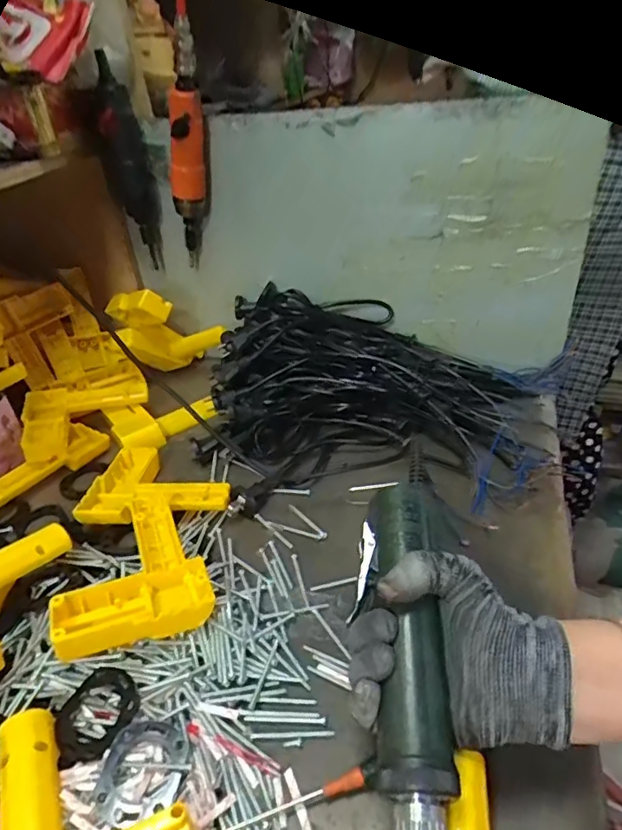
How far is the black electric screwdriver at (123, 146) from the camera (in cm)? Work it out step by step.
Edges: (94, 51), (163, 262)
Real span across the line of sight ≈ 28.0 cm
Span in the image = √((163 − 94)² + (262 − 51)²) = 222 px
Focal length ≈ 540 px
Distance = focal length × real span / span in the image = 540 × 28.0 / 222 = 68.1 cm
